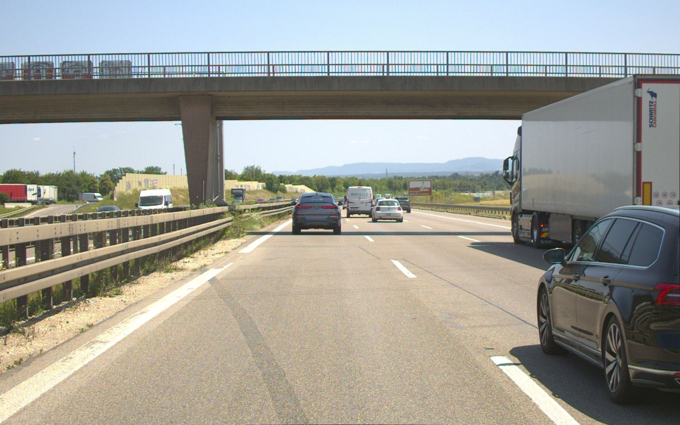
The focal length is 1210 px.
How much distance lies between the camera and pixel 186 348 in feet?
40.9

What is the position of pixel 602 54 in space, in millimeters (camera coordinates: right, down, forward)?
(10596, -6127, 48581)

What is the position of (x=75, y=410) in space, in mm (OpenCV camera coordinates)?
(-1909, 1465, 8844)

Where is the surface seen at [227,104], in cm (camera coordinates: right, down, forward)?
(-450, -421, 4967)

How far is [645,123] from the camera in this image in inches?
946

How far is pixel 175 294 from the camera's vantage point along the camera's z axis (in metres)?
19.4

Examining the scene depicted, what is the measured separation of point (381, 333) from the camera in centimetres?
1394

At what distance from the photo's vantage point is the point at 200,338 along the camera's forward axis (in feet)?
44.6

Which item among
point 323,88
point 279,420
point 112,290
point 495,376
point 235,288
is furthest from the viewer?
point 323,88

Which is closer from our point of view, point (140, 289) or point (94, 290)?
point (94, 290)

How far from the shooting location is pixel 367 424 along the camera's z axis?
8.38m

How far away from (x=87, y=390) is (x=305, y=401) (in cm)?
182

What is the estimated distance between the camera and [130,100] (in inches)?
1954

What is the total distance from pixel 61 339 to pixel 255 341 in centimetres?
223

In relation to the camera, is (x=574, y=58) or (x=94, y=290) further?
(x=574, y=58)

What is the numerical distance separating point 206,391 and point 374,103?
40432mm

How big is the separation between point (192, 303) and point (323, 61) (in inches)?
1252

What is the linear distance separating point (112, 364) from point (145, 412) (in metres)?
2.71

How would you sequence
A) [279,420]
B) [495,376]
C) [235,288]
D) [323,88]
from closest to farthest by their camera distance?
1. [279,420]
2. [495,376]
3. [235,288]
4. [323,88]

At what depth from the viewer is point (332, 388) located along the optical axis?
992cm

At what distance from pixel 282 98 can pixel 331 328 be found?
35785mm

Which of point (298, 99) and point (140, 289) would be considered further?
point (298, 99)

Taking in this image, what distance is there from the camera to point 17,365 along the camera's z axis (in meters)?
11.4
